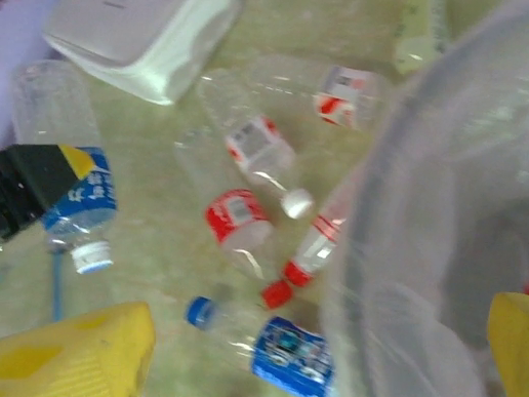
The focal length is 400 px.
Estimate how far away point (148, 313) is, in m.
0.094
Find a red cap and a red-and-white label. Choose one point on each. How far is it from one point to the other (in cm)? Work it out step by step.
Red cap: pixel (279, 292), depth ≈ 40.0 cm
Red-and-white label: pixel (235, 208), depth ≈ 43.0 cm
Gap in the image plane ≈ 9.5 cm
Depth gap = 43.0 - 40.0 = 3.0 cm
Straight-line distance = √(gap in the image plane² + depth gap²) = √(9.5² + 3.0²) = 10.0 cm
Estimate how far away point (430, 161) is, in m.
0.171
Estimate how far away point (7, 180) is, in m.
0.313
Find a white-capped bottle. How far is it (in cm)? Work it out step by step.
Pixel: (262, 154)
Opposite edges: (234, 160), (277, 128)
Size in the image = √((277 - 234)² + (160 - 128)²) = 54 px
True size ≈ 6.1 cm
Distance from the camera = focal length × true size / size in the image = 400 × 6.1 / 54 = 45.2 cm
